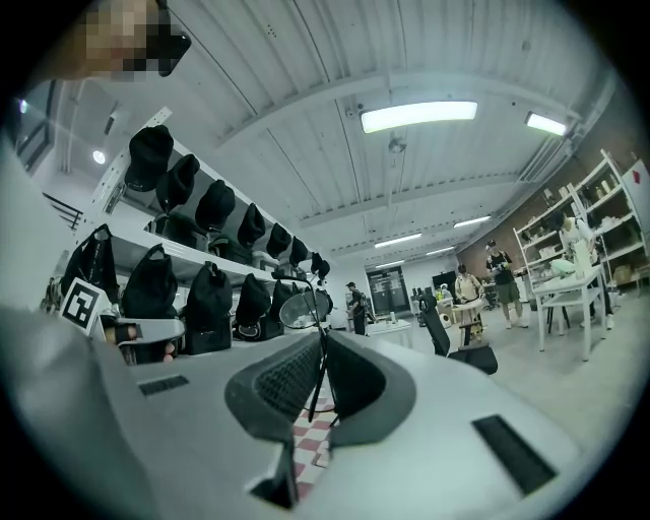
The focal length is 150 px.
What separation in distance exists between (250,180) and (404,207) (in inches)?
110.70

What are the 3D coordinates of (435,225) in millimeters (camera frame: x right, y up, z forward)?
(3054, 880, 3652)

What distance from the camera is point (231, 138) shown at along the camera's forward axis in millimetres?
1079

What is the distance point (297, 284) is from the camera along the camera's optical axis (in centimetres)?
118.2

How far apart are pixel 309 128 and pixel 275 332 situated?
1.896 metres

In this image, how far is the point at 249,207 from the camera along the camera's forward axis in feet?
2.525

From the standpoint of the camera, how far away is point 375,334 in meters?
1.886

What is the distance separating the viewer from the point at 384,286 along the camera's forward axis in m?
4.358

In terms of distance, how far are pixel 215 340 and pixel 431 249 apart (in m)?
4.817

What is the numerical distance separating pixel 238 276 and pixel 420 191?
2956mm

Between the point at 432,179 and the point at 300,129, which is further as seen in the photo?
the point at 432,179

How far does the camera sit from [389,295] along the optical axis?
4.281 metres

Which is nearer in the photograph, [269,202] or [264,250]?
[264,250]

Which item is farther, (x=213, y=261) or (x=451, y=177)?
(x=451, y=177)

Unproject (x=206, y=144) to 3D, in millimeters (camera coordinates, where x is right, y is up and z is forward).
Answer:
(-1264, 1215, 1174)

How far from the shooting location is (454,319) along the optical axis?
311.3 centimetres

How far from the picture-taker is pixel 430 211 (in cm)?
301.4
